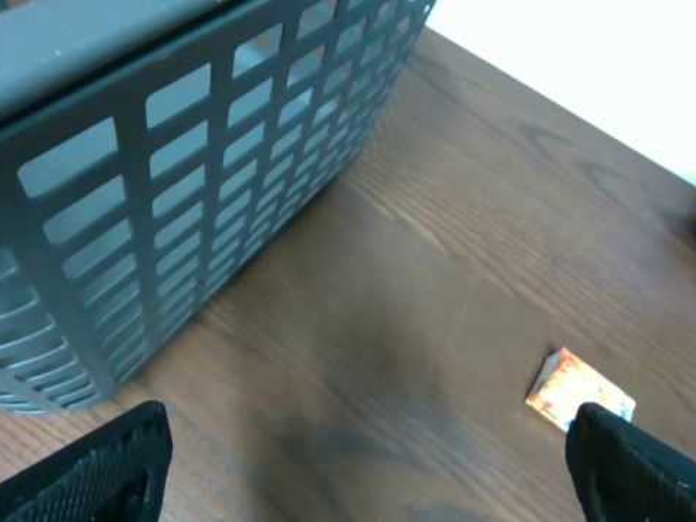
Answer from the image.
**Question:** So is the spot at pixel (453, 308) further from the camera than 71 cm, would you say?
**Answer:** No.

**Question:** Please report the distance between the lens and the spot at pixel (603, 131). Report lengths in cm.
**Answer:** About 60.7 cm.

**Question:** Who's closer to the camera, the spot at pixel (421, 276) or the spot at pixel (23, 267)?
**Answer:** The spot at pixel (23, 267).

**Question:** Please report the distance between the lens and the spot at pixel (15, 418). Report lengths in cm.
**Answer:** About 28.7 cm.

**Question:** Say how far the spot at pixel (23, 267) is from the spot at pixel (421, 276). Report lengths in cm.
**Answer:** About 32.0 cm.

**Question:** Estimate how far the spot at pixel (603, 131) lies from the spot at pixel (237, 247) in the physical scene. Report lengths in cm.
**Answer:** About 53.5 cm.

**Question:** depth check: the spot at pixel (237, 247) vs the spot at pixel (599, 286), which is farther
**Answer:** The spot at pixel (599, 286).

